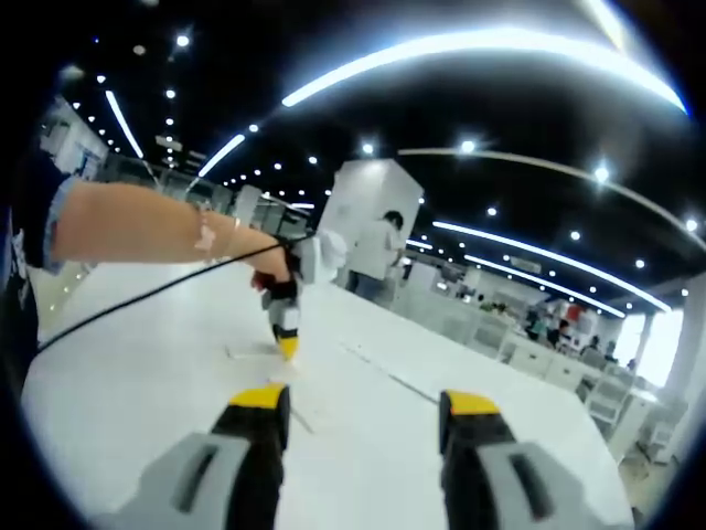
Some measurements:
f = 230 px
Prompt: Of point <394, 453> and point <489, 244>, which is a longer way from the camera?
Response: point <489, 244>

Prompt: Point <371, 126> — depth (metres)? Number only.
Response: 2.45

Prompt: What depth does the camera see point <512, 410> at (metres)? Number only.
Response: 0.34

Prompt: Estimate the camera's range to point <235, 145>. Answer in metres. Number only.
Response: 3.28

Prompt: Which is at a greater distance from the camera, point <242, 178> or point <163, 332>?
Response: point <242, 178>

